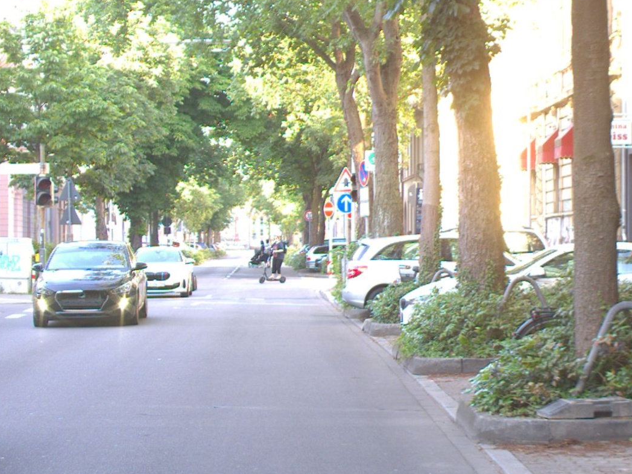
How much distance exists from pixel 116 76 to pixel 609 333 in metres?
51.8

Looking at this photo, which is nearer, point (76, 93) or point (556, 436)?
point (556, 436)

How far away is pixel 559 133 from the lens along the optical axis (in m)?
60.2

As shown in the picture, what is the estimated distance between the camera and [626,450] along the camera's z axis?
14.6 metres

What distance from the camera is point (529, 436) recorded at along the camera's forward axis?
583 inches

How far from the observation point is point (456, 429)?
16323mm

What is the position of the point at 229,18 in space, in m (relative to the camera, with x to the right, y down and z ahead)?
(-2.06, -5.17, 49.38)

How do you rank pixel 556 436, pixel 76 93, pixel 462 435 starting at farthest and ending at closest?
pixel 76 93 → pixel 462 435 → pixel 556 436

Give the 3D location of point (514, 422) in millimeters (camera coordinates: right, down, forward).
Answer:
(1434, 1334, 14937)

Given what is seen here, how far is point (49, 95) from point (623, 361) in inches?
1731

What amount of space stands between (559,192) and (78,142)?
14.1 meters

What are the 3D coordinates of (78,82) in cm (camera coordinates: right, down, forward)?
(-659, -424, 5730)

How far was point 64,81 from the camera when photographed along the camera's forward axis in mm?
58123

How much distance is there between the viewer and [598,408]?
14837 mm

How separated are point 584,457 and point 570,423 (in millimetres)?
504

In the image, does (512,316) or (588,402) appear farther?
(512,316)

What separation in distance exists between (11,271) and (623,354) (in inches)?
1658

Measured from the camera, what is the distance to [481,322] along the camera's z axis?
887 inches

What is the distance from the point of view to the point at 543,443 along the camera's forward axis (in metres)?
14.7

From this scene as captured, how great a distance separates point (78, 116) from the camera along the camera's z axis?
57444 millimetres

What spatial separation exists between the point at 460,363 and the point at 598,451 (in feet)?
23.5

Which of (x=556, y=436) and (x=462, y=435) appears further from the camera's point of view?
(x=462, y=435)

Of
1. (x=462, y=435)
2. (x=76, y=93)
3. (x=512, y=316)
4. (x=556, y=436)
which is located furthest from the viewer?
(x=76, y=93)
